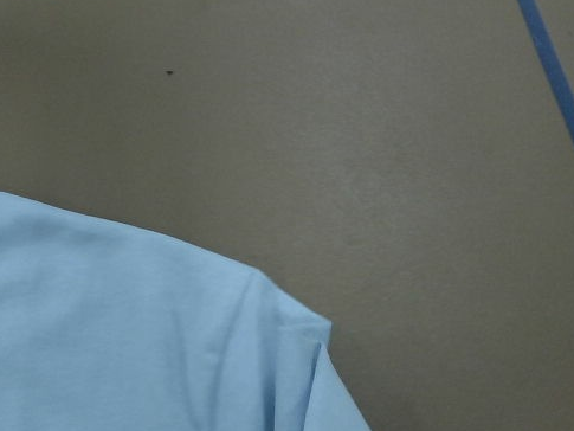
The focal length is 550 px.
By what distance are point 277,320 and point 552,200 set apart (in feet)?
0.490

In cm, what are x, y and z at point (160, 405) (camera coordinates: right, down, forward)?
(-5.4, 8.1, 22.9)

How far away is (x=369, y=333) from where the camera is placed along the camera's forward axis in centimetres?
24.6

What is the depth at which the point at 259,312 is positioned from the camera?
24.8 centimetres

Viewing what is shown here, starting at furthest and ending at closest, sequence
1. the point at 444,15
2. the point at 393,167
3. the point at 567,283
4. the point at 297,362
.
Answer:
the point at 444,15 > the point at 393,167 > the point at 567,283 > the point at 297,362

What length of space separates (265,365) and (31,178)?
16.0 cm

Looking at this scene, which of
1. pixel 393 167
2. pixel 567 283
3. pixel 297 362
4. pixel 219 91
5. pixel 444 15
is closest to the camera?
pixel 297 362

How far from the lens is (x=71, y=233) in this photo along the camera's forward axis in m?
0.269

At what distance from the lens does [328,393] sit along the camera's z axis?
21.2 centimetres

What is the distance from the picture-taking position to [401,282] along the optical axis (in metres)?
0.258

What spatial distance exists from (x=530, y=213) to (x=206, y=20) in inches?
8.51

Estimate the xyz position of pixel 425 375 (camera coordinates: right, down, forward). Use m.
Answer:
(0.060, 0.069, 0.237)

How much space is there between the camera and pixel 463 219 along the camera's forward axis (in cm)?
27.3

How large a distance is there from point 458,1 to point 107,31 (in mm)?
216

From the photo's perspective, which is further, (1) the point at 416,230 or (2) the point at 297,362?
(1) the point at 416,230

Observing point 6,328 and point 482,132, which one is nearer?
point 6,328

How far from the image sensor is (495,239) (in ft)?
0.879

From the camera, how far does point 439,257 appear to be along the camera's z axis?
264 mm

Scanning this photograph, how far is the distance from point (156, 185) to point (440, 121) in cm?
15.6

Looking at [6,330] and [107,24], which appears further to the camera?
[107,24]

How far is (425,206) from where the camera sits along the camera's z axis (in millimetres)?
277

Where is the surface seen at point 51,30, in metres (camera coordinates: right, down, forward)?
(-0.146, -0.115, 0.336)

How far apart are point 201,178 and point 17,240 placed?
98mm
